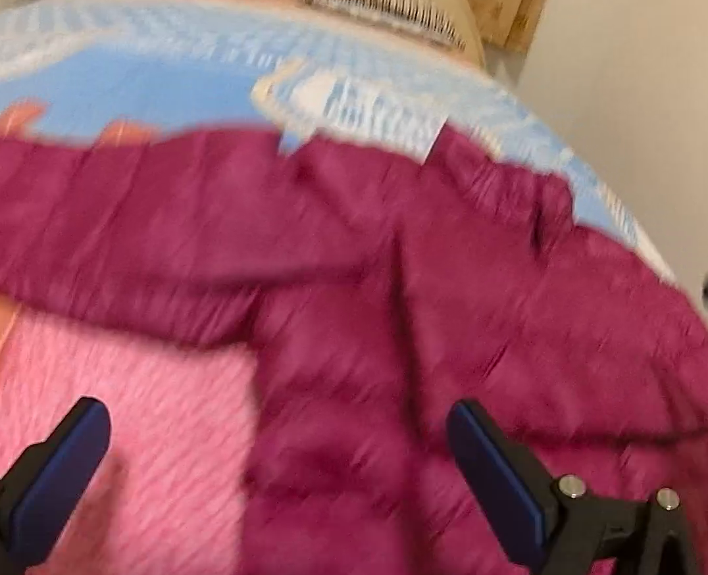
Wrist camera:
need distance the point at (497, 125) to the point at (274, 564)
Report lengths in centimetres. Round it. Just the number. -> 72
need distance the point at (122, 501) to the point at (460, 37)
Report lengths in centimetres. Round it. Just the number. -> 188
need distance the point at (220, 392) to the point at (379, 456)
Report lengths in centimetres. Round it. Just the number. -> 7
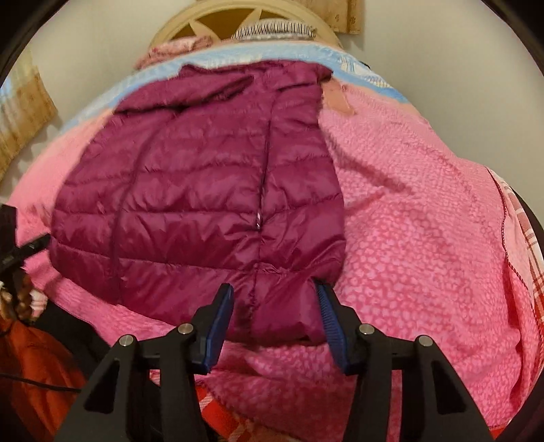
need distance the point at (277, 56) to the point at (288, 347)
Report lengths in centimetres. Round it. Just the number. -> 84
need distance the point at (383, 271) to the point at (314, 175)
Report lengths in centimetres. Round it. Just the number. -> 9
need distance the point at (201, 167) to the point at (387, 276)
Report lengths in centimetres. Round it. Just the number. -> 18
